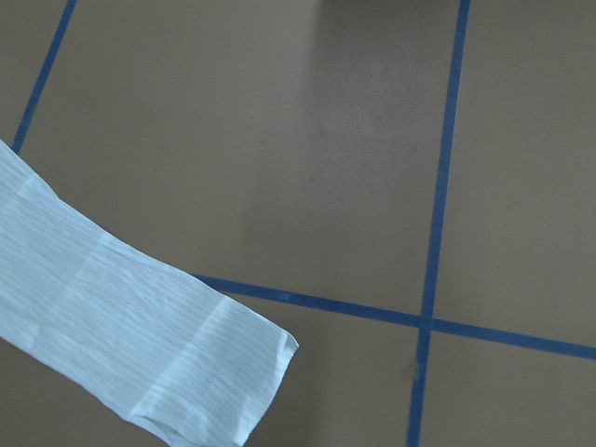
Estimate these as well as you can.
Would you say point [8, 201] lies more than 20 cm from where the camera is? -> Yes.
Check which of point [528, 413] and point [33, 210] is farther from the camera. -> Point [33, 210].
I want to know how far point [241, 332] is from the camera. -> Roughly 36.0 cm.
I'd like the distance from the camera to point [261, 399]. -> Roughly 34.7 cm.
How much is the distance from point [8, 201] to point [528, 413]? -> Roughly 48.5 cm.
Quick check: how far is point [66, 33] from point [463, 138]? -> Roughly 41.0 cm.
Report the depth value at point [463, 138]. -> Roughly 39.7 cm.
